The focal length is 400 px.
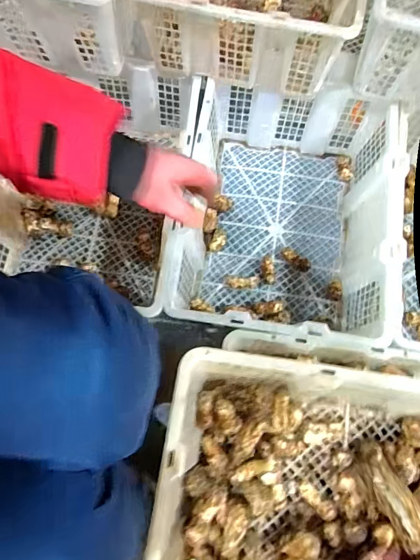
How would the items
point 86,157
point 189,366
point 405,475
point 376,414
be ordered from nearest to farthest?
point 86,157
point 189,366
point 405,475
point 376,414

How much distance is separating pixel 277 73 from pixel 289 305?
15.95 inches

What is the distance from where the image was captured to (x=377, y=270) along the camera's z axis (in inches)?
25.04

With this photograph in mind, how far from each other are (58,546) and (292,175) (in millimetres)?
750

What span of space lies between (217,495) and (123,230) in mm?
514

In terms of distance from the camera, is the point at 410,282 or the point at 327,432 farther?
the point at 410,282

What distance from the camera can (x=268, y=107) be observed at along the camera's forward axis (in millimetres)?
769

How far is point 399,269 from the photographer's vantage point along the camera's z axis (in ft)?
2.000

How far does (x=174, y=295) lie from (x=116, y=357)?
0.356 metres

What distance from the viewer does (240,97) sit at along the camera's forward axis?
748 mm

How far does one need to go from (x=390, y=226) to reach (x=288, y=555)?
0.492m

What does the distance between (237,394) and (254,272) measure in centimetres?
30.5

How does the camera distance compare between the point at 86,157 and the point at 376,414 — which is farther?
the point at 376,414

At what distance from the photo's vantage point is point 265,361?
16.82 inches

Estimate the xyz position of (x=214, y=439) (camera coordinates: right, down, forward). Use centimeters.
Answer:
(0.6, 21.3, 52.8)

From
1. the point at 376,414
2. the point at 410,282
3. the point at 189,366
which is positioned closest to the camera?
the point at 189,366

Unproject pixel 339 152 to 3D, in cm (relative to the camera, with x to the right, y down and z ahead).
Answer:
(27.3, -26.8, 83.3)

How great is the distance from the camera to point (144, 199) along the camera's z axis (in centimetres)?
39.2

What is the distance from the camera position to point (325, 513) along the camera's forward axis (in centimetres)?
51.1

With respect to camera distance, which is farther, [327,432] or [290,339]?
[290,339]

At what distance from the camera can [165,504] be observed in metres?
0.393

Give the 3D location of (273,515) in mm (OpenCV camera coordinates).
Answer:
(85, 317, 531)

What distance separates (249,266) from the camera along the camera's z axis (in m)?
0.775
